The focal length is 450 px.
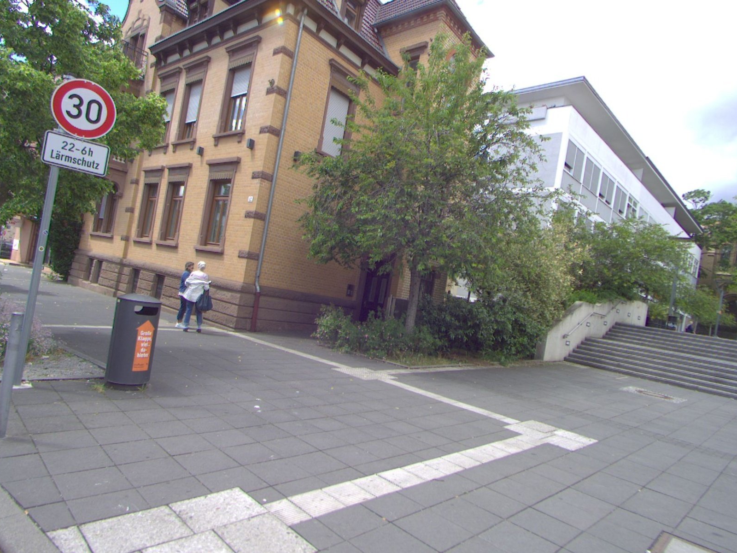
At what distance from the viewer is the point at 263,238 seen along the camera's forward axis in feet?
41.5

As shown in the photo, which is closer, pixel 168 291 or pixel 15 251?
pixel 168 291

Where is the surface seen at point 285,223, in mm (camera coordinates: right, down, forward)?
(-2411, -1472, 13205)

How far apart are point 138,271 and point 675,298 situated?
29470mm

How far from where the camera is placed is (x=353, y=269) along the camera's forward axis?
12.7 metres

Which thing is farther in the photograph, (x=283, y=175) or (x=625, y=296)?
(x=625, y=296)

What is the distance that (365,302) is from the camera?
51.4 feet

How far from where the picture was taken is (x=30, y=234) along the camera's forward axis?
28.0 metres

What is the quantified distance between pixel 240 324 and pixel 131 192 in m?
9.11

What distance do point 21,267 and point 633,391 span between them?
3151 cm

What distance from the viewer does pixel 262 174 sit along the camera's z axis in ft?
40.8

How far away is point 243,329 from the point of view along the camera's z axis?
484 inches

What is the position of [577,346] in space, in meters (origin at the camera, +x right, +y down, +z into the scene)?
(7.31, 2.39, 16.08)

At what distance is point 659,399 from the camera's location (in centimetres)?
1010

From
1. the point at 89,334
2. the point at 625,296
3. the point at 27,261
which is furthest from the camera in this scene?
the point at 27,261

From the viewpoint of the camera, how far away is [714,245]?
2648 inches

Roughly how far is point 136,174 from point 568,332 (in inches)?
661

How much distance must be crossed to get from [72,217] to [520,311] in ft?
37.8

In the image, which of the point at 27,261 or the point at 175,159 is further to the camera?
the point at 27,261

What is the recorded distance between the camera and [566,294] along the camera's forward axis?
1544cm

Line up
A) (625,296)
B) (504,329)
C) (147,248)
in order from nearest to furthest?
(504,329)
(147,248)
(625,296)

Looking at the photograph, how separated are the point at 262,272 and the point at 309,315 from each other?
222cm

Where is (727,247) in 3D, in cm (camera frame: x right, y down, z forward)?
(4262, -330, 5528)
